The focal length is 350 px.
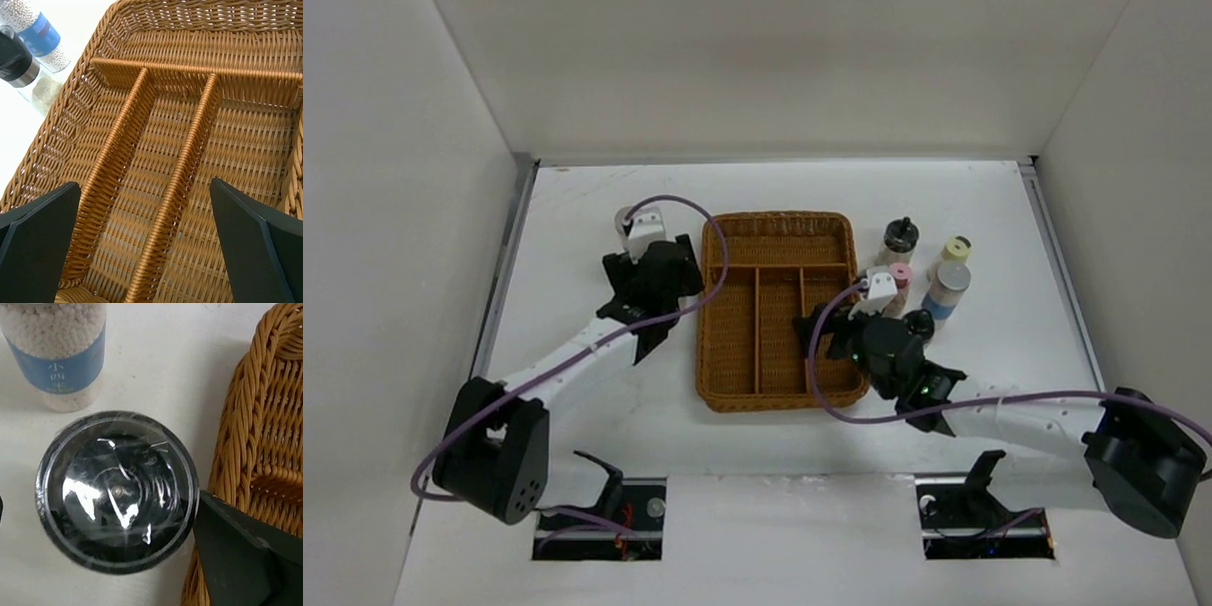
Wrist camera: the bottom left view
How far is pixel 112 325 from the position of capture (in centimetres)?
28.8

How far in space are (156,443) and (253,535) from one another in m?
0.054

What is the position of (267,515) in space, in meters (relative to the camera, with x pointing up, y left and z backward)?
(-0.045, -0.084, -0.268)

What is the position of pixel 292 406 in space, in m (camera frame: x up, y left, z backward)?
(0.038, -0.110, -0.290)

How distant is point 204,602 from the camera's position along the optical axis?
0.651 feet

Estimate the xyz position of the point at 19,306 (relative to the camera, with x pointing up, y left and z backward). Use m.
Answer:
(0.061, 0.054, -0.138)

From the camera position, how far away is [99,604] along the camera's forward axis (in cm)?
24.5

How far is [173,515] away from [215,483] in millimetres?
126

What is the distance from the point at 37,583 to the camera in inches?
9.46

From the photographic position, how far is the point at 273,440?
280mm

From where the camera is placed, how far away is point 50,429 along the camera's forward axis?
0.863 feet

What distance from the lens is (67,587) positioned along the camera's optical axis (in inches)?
9.58

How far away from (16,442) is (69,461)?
0.481 ft

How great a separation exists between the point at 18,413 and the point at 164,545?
182 mm

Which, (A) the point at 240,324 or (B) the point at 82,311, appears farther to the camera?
(A) the point at 240,324

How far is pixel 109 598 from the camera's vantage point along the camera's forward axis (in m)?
0.247

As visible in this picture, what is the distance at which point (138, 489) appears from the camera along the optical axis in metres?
0.132

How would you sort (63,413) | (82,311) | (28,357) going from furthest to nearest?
(63,413) → (28,357) → (82,311)

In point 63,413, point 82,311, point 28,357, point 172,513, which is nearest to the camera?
point 172,513

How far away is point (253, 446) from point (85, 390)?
0.115 meters

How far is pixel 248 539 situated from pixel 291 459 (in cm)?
20.5

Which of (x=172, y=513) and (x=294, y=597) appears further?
(x=172, y=513)

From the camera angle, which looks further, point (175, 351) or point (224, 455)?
point (175, 351)
